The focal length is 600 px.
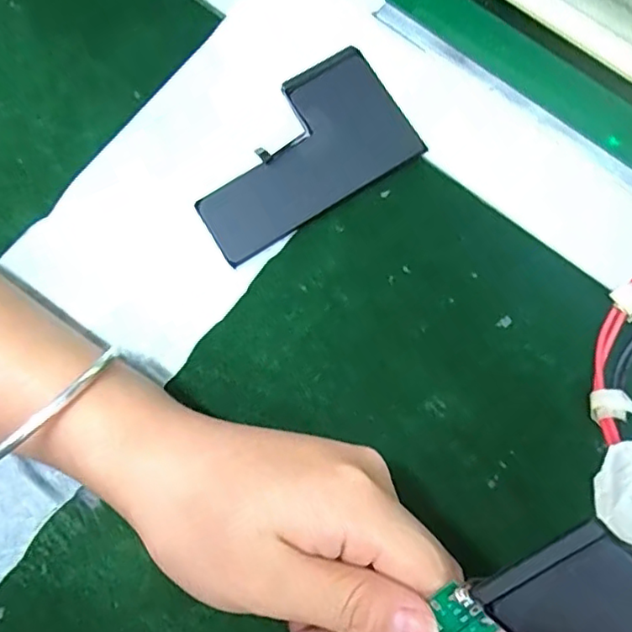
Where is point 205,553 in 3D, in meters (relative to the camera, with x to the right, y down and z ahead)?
(-0.031, 0.066, 0.167)

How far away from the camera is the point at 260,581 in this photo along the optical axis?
0.163 meters

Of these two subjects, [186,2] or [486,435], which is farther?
[186,2]

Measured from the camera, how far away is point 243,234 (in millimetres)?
254

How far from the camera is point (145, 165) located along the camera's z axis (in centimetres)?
28.8

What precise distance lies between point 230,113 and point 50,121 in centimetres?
8.6

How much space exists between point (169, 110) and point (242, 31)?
0.168 feet

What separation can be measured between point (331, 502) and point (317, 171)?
0.145 m

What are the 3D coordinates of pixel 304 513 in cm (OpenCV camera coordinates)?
(-0.3, 5.5, 16.7)

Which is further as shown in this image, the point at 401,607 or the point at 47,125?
the point at 47,125

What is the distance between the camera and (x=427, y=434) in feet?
0.782

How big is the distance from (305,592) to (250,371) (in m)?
0.101

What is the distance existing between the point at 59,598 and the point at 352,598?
0.132 metres

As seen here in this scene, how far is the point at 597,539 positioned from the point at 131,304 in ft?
0.847

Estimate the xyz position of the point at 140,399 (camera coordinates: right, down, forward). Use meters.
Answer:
(-0.059, 0.028, 0.201)

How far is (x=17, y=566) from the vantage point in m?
0.234

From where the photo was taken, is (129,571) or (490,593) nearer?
(490,593)

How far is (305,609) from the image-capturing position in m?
0.164

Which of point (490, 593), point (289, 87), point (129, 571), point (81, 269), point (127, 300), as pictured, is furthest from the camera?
point (127, 300)

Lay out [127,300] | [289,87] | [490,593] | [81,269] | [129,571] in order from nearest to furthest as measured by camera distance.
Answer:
[490,593]
[129,571]
[289,87]
[81,269]
[127,300]

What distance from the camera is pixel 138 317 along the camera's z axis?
1.100 ft

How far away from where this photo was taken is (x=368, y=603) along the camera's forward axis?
0.166 meters

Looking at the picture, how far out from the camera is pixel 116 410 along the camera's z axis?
19.4 centimetres
